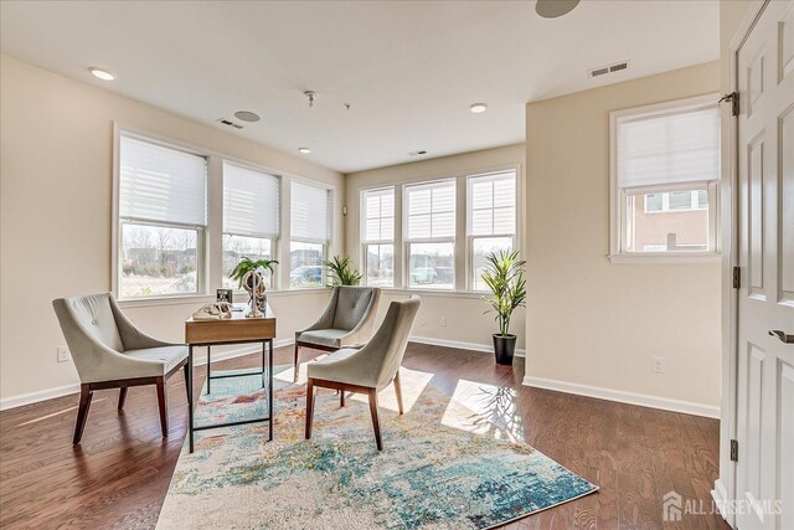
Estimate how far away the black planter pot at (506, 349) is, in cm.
407.4
